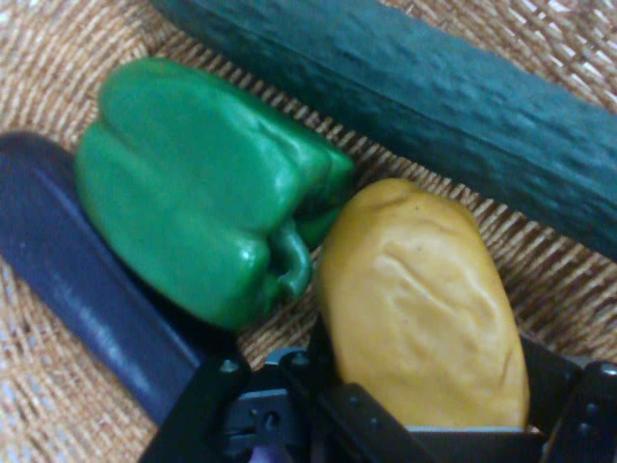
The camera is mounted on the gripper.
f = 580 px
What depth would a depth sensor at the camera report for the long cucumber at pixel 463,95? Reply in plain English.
16.3 cm.
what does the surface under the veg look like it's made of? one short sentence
It looks like woven straw or wicker.
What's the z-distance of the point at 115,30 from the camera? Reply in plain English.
Roughly 23.2 cm.
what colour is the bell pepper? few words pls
bright green
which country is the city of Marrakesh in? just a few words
Morocco
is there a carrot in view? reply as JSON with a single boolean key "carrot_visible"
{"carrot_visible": false}
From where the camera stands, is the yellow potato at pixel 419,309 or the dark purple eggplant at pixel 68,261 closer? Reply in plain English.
The yellow potato is nearer the lens.
